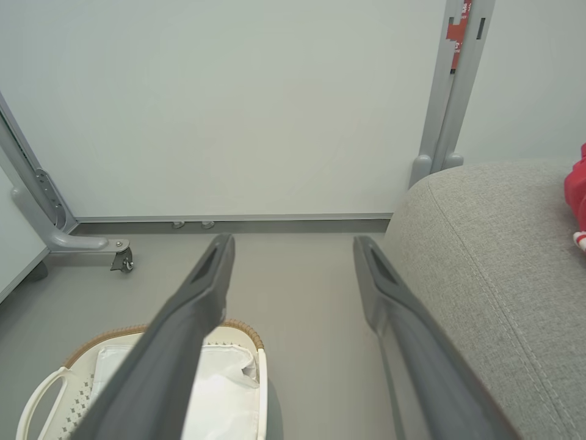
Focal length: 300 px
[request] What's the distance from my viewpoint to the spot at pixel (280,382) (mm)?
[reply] 523 mm
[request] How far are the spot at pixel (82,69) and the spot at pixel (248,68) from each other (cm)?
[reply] 35.4 cm
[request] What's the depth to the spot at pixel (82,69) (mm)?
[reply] 598 mm
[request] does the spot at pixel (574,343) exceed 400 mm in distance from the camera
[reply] no
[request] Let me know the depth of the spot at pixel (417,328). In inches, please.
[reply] 2.9 in
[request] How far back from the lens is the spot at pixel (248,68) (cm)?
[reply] 58.7 cm
